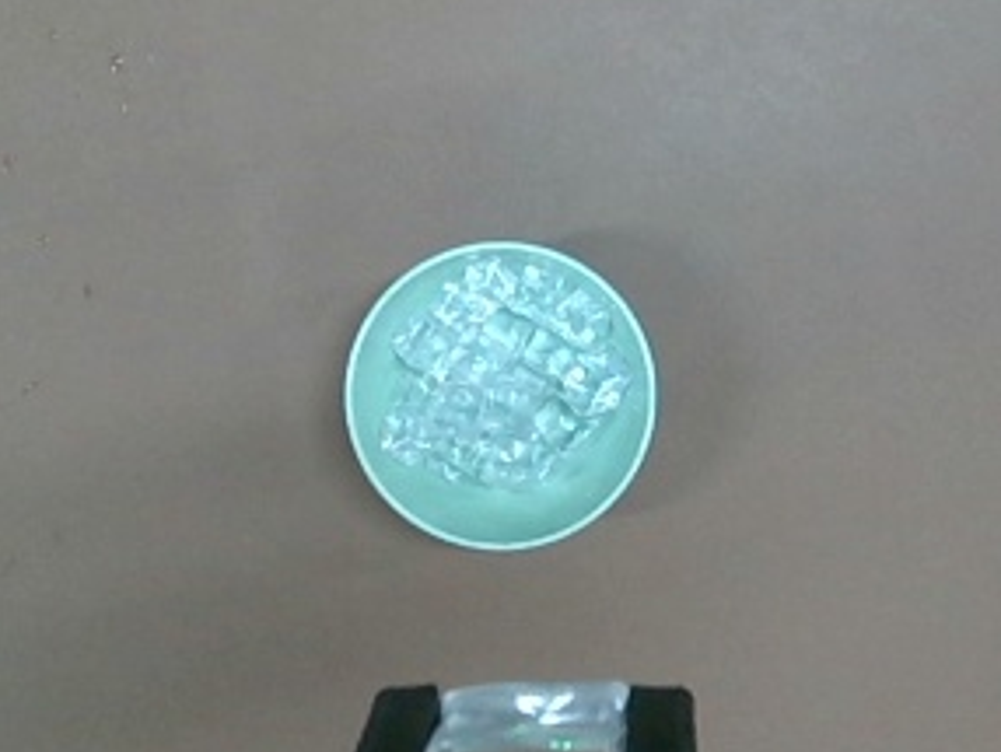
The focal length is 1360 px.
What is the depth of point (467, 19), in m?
0.627
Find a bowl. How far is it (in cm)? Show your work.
Position in the image: (502, 403)
Endpoints: (344, 396), (659, 396)
Span in the image = 659 - 344 = 315 px
True span ≈ 13.6 cm
Distance = focal length × true span / span in the image = 1360 × 13.6 / 315 = 58.7 cm
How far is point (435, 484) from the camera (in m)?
0.608
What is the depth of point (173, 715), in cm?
63.8
